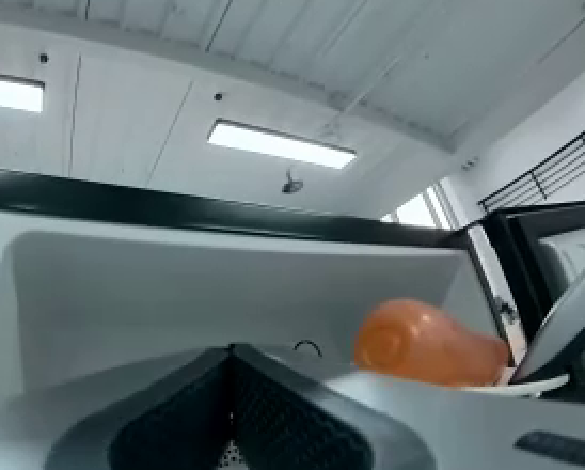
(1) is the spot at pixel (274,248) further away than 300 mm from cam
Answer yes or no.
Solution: no
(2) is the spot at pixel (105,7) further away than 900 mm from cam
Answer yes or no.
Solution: yes
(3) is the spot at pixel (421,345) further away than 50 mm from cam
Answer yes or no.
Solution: yes
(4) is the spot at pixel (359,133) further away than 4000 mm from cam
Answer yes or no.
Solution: no
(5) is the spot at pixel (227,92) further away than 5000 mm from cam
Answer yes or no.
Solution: no
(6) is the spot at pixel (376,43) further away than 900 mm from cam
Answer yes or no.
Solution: yes
